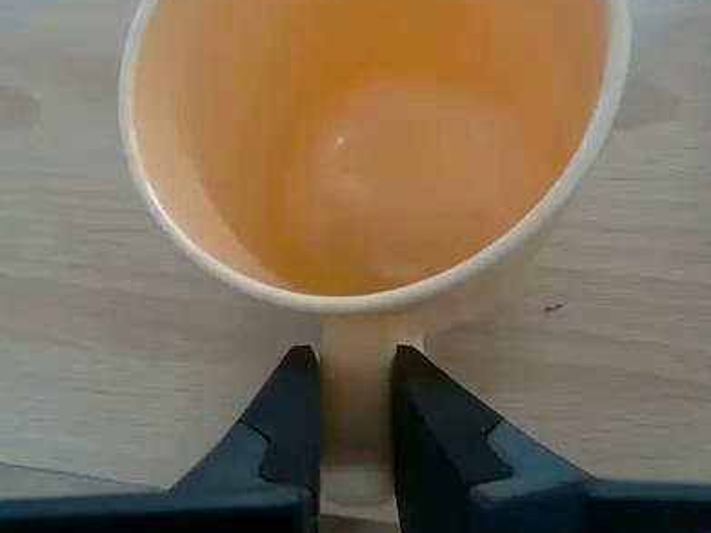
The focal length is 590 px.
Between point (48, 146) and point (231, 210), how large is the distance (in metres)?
0.13

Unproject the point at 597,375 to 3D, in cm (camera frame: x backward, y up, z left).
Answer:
(-17.8, -3.2, -7.0)

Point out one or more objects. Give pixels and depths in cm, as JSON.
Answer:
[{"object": "pale orange mug", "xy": [373, 119], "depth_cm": 15.5}]

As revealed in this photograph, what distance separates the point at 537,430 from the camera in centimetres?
17.6

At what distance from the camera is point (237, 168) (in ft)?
0.45

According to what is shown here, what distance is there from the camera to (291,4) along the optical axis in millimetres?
130

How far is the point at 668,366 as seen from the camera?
17.6 centimetres

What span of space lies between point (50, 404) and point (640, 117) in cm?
22.0

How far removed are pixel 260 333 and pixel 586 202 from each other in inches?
4.42

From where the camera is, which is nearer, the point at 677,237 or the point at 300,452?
the point at 300,452

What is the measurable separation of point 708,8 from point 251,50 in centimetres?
16.4

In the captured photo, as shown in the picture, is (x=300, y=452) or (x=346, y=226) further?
(x=346, y=226)

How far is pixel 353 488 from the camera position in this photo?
0.310 feet

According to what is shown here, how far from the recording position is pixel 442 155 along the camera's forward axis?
0.505ft

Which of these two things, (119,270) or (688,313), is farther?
(119,270)

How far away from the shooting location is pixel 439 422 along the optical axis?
0.08m

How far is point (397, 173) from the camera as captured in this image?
0.16 m

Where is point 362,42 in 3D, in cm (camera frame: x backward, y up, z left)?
(-14.3, 5.4, -0.1)
